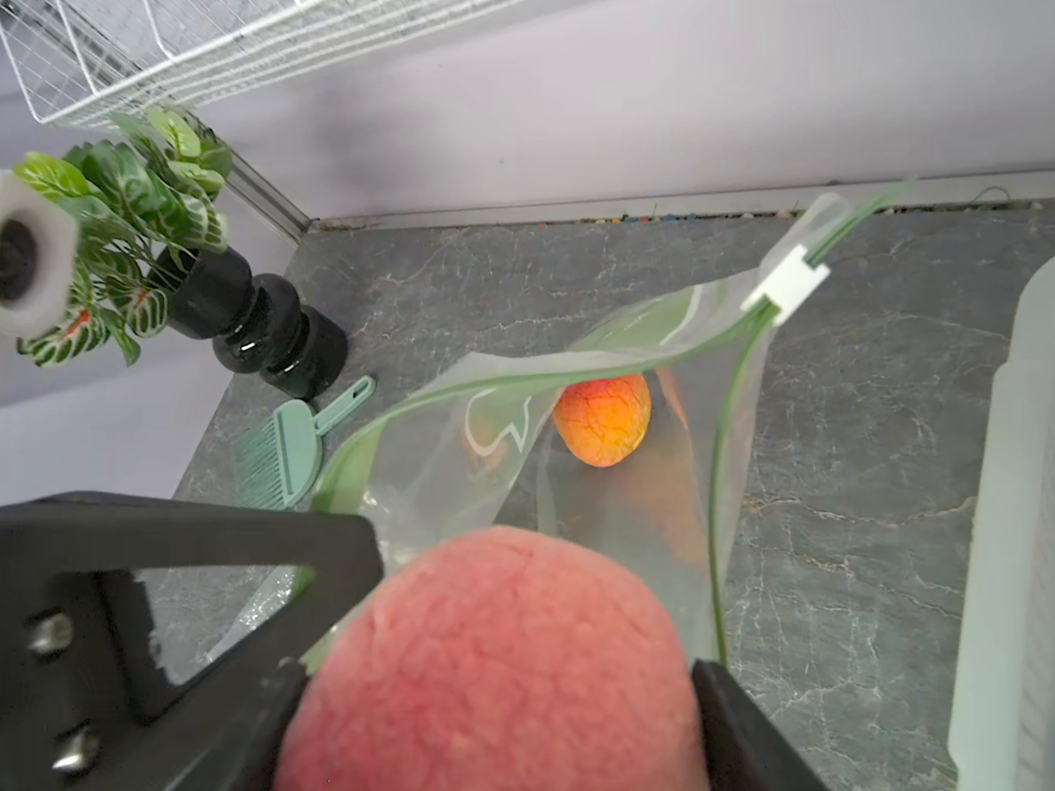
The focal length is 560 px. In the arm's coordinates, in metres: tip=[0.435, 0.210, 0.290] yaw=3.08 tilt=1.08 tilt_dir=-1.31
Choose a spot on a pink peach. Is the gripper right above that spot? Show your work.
Pink peach: pixel (487, 761)
Where the gripper would land: (496, 702)
Error right in the image ~ 0.012 m
Error up in the image ~ -0.007 m
Image right, in the arm's axes = (cos(yaw), sin(yaw)) = (cos(3.08), sin(3.08)) = (-0.998, 0.062)
Image up, in the arm's axes = (-sin(yaw), cos(yaw)) = (-0.062, -0.998)
Move = error right * image right + error up * image up = 0.012 * (-0.998, 0.062) + (-0.007) * (-0.062, -0.998) = (-0.012, 0.008) m
New position = tip + move = (0.435, 0.210) + (-0.012, 0.008) = (0.423, 0.218) m
Distance to move = sqrt((-0.012)**2 + 0.008**2) = 0.014 m
Lined up (within 0.02 m)? 0.014 < 0.02, so yes
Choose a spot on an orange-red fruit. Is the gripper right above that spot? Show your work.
Orange-red fruit: pixel (602, 419)
Where the gripper would land: (496, 702)
Error right in the image ~ -0.042 m (measured parallel to the ground, though from here the point appears right of the landing spot)
Error up in the image ~ 0.149 m
Image right, in the arm's axes = (cos(yaw), sin(yaw)) = (cos(3.08), sin(3.08)) = (-0.998, 0.062)
Image up, in the arm's axes = (-sin(yaw), cos(yaw)) = (-0.062, -0.998)
Move = error right * image right + error up * image up = -0.042 * (-0.998, 0.062) + 0.149 * (-0.062, -0.998) = (0.033, -0.151) m
New position = tip + move = (0.435, 0.210) + (0.033, -0.151) = (0.468, 0.059) m
Distance to move = sqrt(0.033**2 + (-0.151)**2) = 0.155 m
Lined up (within 0.02 m)? 0.155 >= 0.02, so no
